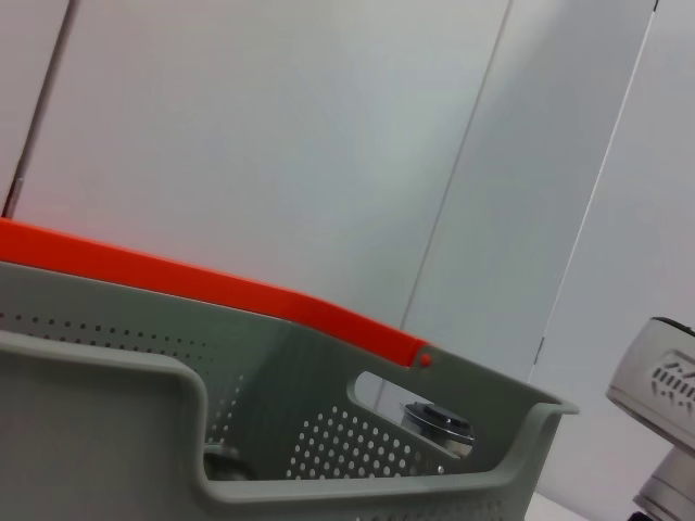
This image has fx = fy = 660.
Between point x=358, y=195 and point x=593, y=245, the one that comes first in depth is point x=358, y=195.
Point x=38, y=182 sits 16 inches from the camera.
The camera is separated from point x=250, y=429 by 20 inches.
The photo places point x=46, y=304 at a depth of 16 inches.
